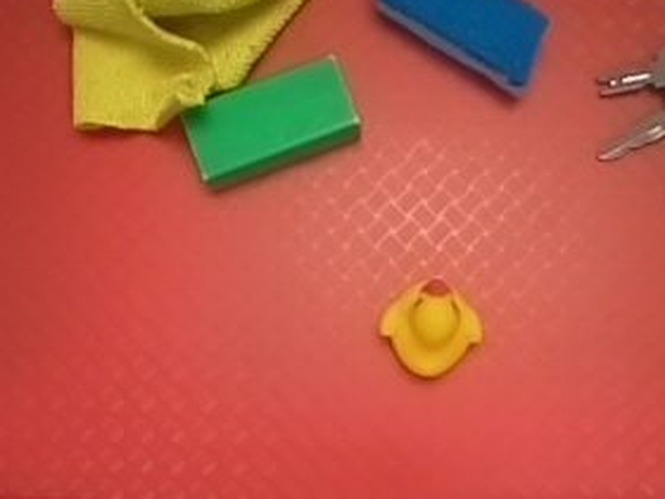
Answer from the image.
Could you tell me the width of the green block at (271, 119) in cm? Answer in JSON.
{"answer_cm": 3.2}

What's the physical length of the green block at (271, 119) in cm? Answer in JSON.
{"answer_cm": 5.9}

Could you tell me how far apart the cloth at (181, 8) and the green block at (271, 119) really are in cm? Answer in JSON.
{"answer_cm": 4.7}

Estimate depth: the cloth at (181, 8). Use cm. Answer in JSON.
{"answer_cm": 26.3}

